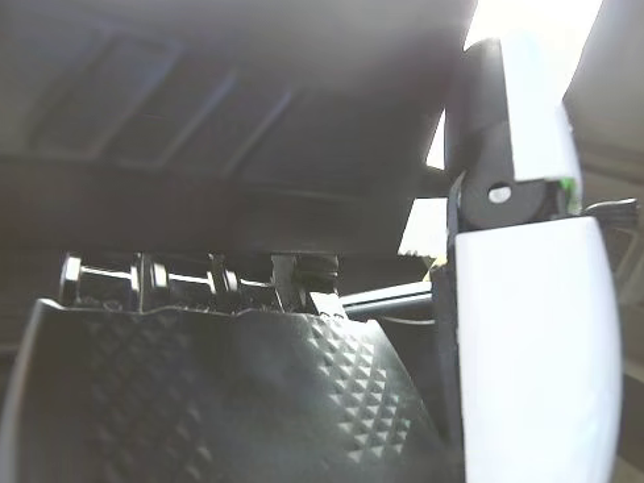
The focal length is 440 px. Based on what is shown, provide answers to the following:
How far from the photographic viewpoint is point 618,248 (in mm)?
1997

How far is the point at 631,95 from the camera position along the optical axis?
1844 millimetres

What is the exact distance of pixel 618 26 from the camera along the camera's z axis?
1834 mm

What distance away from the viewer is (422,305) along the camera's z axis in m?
0.486

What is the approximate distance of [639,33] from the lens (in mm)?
1793
